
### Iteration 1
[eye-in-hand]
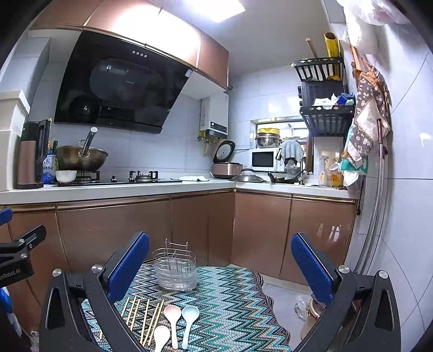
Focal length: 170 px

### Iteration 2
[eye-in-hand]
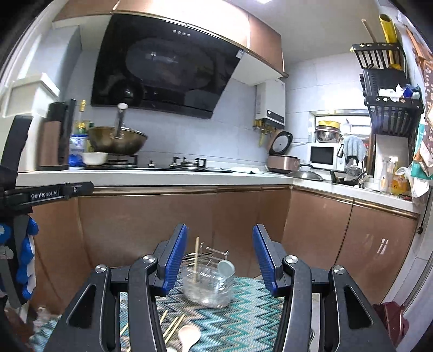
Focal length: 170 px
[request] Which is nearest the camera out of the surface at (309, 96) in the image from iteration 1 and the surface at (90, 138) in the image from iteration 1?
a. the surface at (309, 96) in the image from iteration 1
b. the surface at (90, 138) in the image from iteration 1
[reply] b
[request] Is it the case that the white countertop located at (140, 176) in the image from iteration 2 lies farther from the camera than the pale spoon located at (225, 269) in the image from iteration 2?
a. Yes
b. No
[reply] a
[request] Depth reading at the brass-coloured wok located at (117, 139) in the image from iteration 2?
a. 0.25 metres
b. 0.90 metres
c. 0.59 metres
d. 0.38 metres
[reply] c
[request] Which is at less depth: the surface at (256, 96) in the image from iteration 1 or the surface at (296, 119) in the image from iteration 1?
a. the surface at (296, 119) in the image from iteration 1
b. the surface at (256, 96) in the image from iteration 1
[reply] a
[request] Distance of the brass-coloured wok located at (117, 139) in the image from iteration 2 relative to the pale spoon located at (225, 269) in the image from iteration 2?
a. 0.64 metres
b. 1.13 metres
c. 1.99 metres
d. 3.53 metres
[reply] a
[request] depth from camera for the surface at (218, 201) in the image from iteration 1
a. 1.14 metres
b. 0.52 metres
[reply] a
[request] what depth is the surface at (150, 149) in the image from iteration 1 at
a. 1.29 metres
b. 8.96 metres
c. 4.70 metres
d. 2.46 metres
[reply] a
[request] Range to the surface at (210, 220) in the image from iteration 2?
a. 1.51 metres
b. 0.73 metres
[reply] b
